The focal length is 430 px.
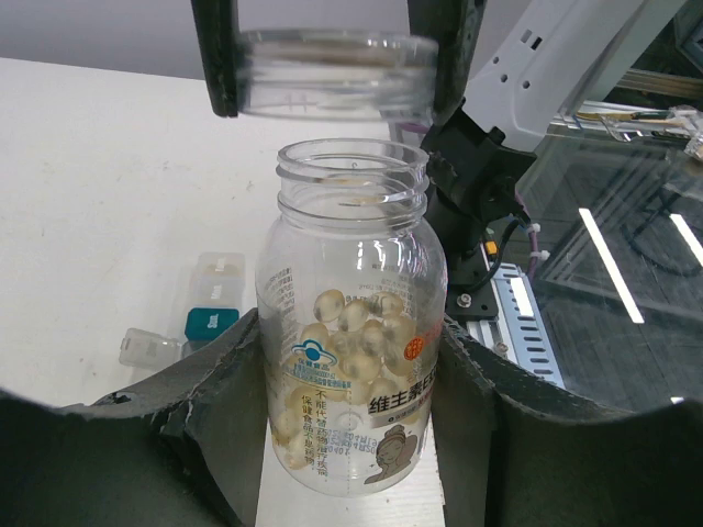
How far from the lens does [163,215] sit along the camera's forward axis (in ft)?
1.40

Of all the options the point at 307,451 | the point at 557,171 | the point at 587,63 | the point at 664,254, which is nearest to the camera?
the point at 307,451

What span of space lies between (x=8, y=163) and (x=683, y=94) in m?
2.74

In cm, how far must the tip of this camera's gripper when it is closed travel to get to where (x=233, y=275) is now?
24.3

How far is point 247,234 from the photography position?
0.43m

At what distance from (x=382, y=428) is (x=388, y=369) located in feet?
0.06

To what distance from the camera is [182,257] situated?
0.40 m

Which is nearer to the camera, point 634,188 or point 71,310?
point 71,310

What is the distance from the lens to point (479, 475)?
8.2cm

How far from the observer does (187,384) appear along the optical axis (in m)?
0.08

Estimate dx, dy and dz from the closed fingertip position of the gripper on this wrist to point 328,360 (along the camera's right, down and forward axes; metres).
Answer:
(-0.006, 0.004, -0.047)

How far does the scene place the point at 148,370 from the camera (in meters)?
0.33

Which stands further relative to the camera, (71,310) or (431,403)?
(71,310)

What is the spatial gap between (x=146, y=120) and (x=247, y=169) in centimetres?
14.7

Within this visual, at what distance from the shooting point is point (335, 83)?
7.0cm

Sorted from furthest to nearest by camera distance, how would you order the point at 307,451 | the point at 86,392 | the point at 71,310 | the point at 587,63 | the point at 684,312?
the point at 684,312
the point at 71,310
the point at 86,392
the point at 587,63
the point at 307,451

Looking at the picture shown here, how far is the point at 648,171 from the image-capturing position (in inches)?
23.97

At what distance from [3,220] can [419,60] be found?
18.20 inches

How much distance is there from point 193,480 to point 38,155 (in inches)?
20.01

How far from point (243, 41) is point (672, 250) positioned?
596 millimetres

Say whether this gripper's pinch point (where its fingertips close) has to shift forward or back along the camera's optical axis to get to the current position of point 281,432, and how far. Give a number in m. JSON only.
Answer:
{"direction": "back", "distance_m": 0.027}

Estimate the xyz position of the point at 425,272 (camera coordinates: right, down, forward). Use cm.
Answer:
(1.7, 0.1, 10.3)

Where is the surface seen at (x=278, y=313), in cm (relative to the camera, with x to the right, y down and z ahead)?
(-1.8, 1.1, 10.4)

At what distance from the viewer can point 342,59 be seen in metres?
0.07

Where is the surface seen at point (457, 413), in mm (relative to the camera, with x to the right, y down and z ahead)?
(25, 34, 100)

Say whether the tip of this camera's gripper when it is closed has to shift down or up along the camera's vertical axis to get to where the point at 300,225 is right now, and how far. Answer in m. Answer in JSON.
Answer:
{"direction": "up", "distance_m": 0.027}

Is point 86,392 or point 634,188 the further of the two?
point 634,188
